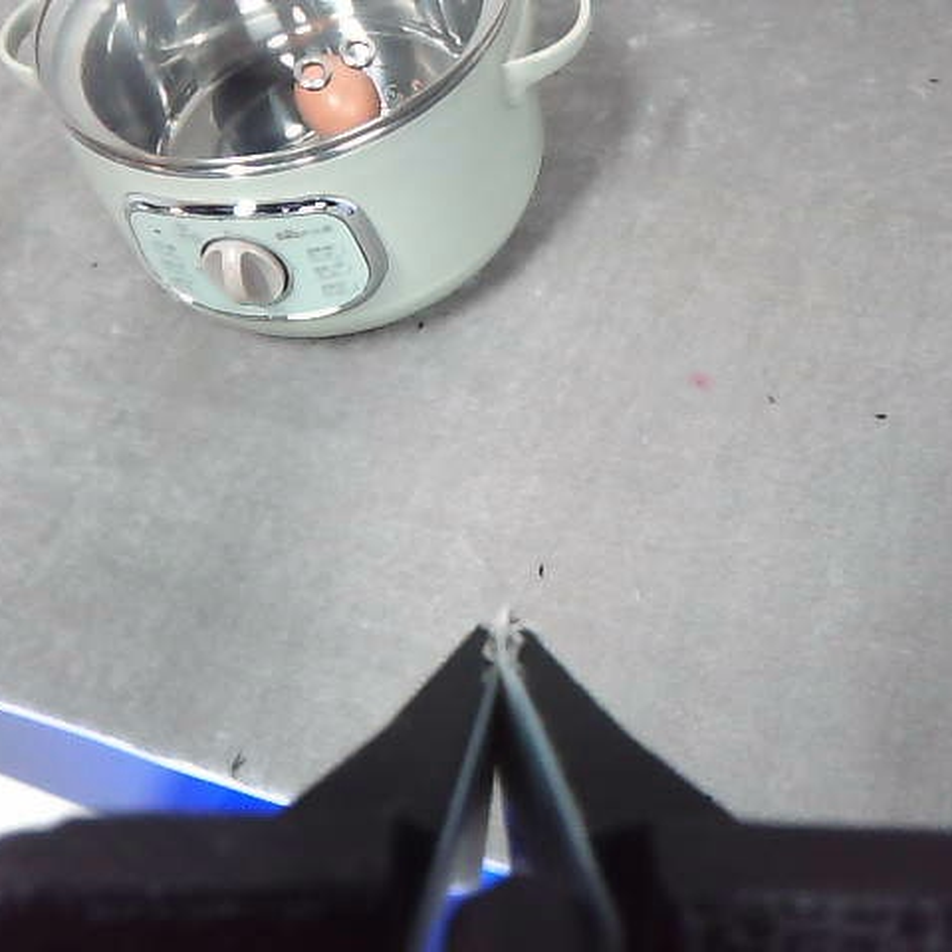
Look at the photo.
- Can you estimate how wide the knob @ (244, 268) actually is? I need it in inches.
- 1.5 inches.
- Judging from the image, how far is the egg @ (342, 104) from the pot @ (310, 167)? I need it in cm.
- 12.8 centimetres.
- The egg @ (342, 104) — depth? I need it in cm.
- 48.4 centimetres.
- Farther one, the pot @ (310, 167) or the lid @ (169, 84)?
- The lid.
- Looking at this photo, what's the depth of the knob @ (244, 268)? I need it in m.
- 0.407 metres.
